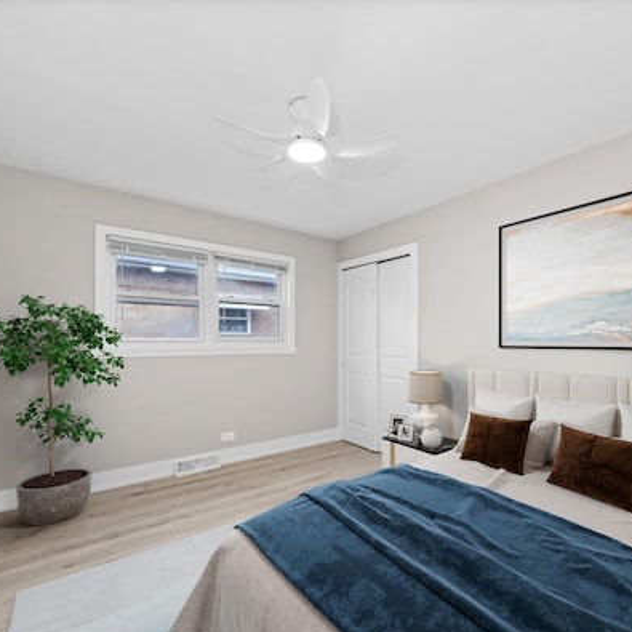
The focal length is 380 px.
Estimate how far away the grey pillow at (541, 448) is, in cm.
241.8
